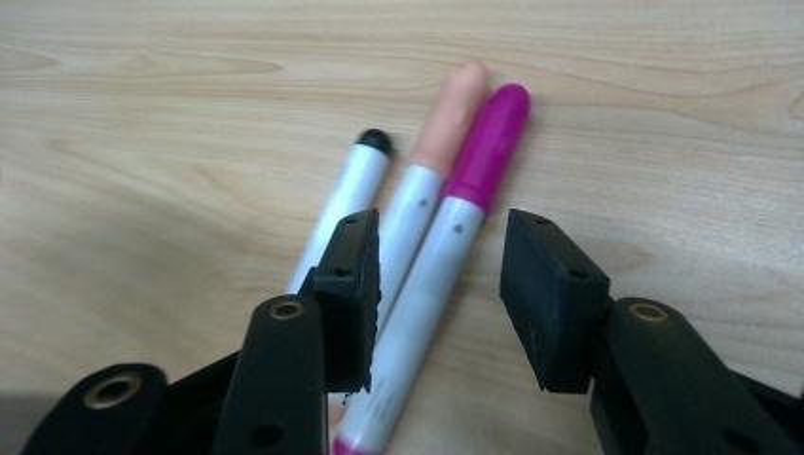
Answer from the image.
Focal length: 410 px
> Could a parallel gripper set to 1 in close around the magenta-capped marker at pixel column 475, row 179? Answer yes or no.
Yes.
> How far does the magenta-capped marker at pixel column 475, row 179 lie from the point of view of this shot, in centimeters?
The magenta-capped marker at pixel column 475, row 179 has a depth from the camera of 13.3 cm.
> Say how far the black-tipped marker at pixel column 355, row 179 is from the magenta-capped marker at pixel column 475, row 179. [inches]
The direct distance between the black-tipped marker at pixel column 355, row 179 and the magenta-capped marker at pixel column 475, row 179 works out to 1.7 in.
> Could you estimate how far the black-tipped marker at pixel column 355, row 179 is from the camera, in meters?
The black-tipped marker at pixel column 355, row 179 is at a depth of 0.149 m.
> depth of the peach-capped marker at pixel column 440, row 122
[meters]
The distance between the lens and the peach-capped marker at pixel column 440, row 122 is 0.143 m.
